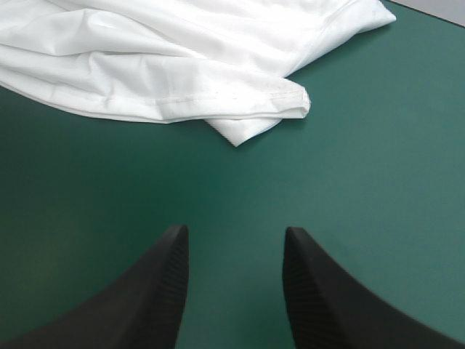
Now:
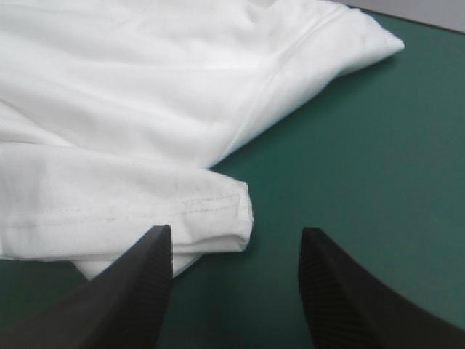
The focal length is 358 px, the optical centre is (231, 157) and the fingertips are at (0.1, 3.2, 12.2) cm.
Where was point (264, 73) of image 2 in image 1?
[319, 27]
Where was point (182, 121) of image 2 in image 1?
[270, 50]
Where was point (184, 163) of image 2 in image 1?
[272, 74]
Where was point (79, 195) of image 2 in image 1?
[216, 85]
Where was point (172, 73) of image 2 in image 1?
[263, 22]
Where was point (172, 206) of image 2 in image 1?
[265, 95]
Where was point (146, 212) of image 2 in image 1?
[252, 97]
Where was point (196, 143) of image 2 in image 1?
[278, 63]
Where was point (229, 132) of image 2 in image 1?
[298, 58]
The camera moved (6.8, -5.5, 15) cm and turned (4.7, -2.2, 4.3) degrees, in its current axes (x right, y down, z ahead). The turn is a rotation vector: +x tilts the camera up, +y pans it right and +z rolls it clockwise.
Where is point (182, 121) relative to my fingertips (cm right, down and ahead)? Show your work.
Match in image 1: (270, 50)
Lens distortion: small
With the camera's turn undone = (270, 50) rotated by (-4.7, 2.2, -4.3) degrees = (276, 78)
Shift in x = 276 - 182 = 94 px
Pixels from centre = 276 - 231 = 45 px
Depth = (focal length * move right - pixels from centre * move ahead) / shift = (358 * 6.8 - 45 * 15) / 94 = (2434.4 - 675) / 94 = 1759.4 / 94 = 18.7 cm
Right of the camera = (x - centre x) * depth / focal length = (182 - 231) * 18.7 / 358 = -2.6 cm
Down from the camera = (y - centre y) * depth / focal length = (121 - 157) * 18.7 / 358 = -1.9 cm
Offset = (right, down, depth) - fingertips = (-2.6, -1.9, 18.7) - (0.1, 3.2, 12.2) = (-2.7, -5.1, 6.5) cm
Would the fingertips close on that exact spot? no
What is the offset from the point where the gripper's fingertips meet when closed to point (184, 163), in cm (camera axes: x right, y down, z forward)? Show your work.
Match in image 1: (272, 74)
Lens distortion: small
With the camera's turn undone = (272, 74) rotated by (-4.7, 2.2, -4.3) degrees = (280, 101)
Shift in x = 280 - 184 = 96 px
Pixels from centre = 280 - 231 = 49 px
Depth = (focal length * move right - pixels from centre * move ahead) / shift = (358 * 6.8 - 49 * 15) / 96 = (2434.4 - 735) / 96 = 1699.4 / 96 = 17.7 cm
Right of the camera = (x - centre x) * depth / focal length = (184 - 231) * 17.7 / 358 = -2.3 cm
Down from the camera = (y - centre y) * depth / focal length = (163 - 157) * 17.7 / 358 = 0.3 cm
Offset = (right, down, depth) - fingertips = (-2.3, 0.3, 17.7) - (0.1, 3.2, 12.2) = (-2.4, -2.9, 5.5) cm
Would the fingertips close on that exact spot? no
